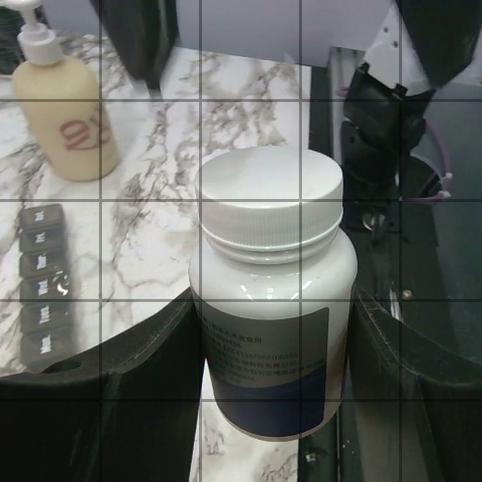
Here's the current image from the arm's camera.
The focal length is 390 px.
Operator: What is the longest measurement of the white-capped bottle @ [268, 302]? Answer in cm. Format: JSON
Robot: {"value_cm": 9.3}
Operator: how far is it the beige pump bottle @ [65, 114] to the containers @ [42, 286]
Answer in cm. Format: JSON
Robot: {"value_cm": 16.9}
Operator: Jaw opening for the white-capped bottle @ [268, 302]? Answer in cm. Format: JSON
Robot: {"value_cm": 4.3}
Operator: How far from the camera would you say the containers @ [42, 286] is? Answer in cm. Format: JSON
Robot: {"value_cm": 35.3}
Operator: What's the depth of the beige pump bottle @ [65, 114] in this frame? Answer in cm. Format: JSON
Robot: {"value_cm": 38.4}
